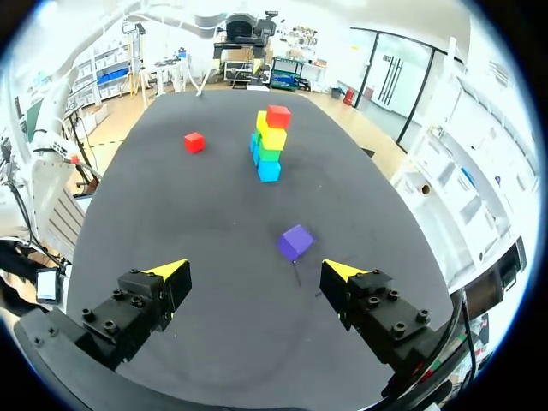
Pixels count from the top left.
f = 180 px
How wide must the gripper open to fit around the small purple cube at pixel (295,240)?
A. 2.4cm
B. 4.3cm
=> B
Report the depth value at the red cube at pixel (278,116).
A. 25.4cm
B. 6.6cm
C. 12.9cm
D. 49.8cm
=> A
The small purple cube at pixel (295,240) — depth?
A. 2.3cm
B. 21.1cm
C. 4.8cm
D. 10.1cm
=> B
